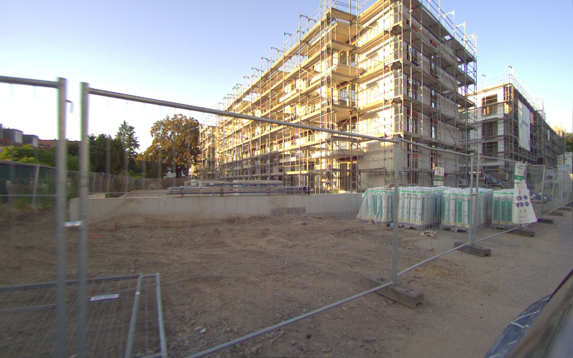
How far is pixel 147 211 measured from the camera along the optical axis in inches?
351

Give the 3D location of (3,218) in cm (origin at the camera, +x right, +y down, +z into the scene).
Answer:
(-915, 135, 969)

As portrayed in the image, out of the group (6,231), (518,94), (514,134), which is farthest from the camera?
(518,94)

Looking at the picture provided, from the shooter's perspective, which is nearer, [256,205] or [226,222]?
[226,222]

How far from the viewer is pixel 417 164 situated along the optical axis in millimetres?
20403

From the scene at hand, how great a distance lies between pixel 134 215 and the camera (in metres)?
8.77

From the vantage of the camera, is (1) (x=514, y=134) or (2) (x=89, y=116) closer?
(2) (x=89, y=116)

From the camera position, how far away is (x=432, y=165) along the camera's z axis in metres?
20.8

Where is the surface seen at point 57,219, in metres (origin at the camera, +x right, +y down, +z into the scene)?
(-7.96, 1.49, 10.47)

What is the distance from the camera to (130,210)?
8.72 meters

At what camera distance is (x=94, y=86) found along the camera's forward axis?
174 cm

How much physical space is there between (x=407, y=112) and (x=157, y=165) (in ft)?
188

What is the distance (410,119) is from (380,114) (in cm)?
203

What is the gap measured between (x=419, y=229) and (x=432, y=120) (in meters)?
16.5

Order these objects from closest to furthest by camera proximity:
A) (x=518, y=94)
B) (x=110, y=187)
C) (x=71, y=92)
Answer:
(x=71, y=92)
(x=110, y=187)
(x=518, y=94)

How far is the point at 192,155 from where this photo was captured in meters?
66.4

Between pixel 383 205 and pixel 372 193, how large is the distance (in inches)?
24.2

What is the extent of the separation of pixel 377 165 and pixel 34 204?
18433mm

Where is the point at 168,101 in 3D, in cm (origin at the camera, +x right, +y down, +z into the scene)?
(-77, -48, 199)

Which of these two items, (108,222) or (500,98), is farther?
(500,98)

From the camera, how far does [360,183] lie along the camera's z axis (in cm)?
2052

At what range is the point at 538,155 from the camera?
53531 mm

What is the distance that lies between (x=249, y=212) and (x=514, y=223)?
26.6 ft
